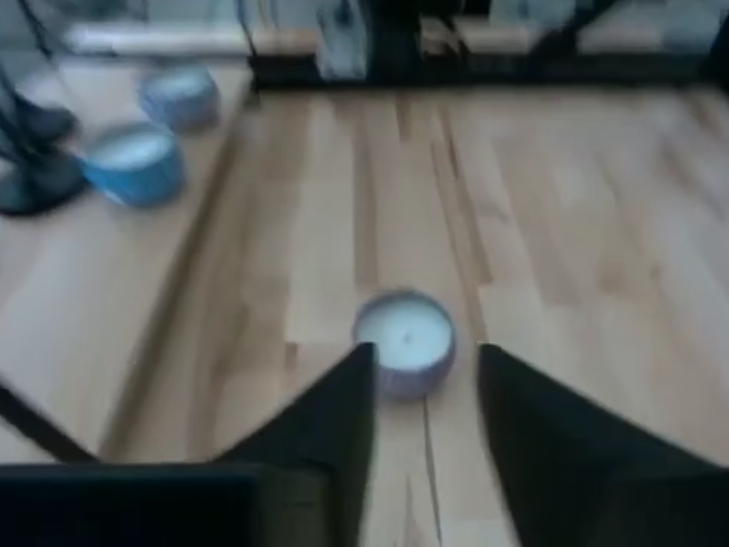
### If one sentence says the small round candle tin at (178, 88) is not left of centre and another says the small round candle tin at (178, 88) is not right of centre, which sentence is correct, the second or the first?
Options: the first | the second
the second

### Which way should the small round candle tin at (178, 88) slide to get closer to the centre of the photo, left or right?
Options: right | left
right

